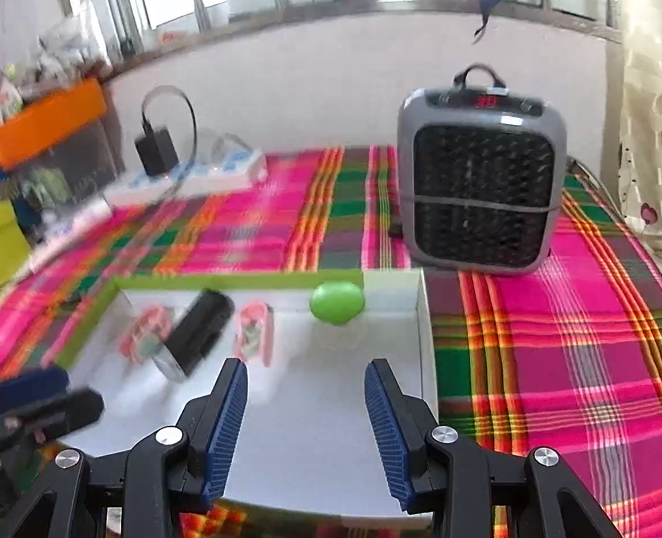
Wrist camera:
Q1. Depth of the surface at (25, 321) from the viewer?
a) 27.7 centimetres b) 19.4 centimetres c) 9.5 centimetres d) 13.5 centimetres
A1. a

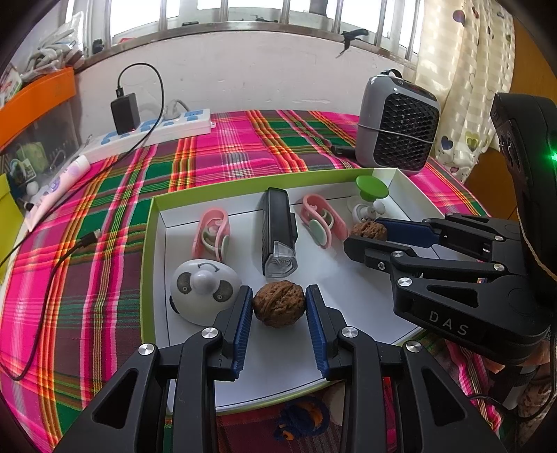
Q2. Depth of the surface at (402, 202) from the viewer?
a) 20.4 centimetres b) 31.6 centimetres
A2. a

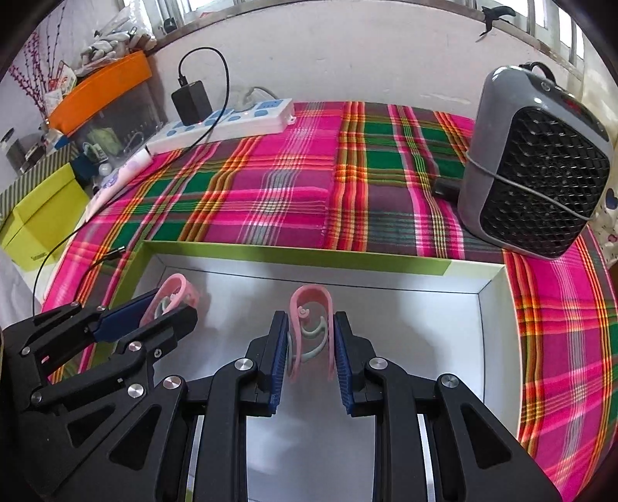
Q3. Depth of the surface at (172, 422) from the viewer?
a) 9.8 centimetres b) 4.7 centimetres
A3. b

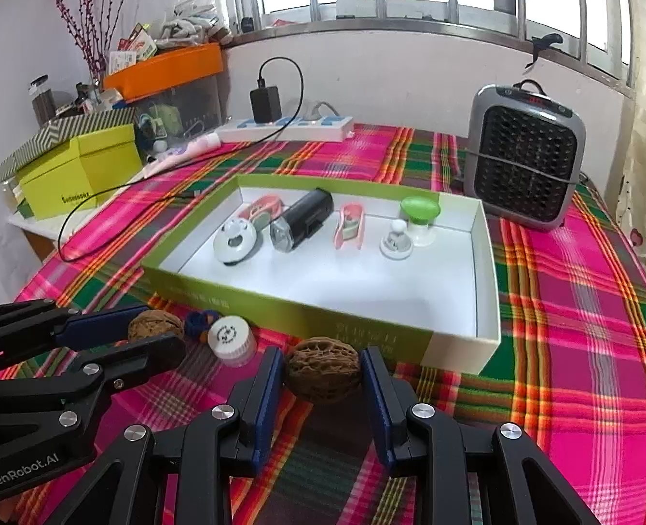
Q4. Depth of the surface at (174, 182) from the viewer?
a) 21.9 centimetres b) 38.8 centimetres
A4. b

